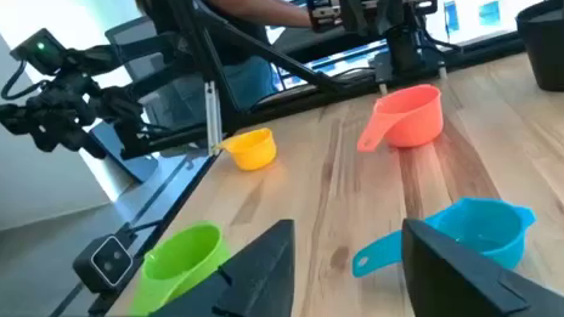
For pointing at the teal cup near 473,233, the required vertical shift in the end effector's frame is down.
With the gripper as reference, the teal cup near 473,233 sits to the right.
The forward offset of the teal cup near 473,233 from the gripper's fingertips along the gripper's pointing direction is 182mm.
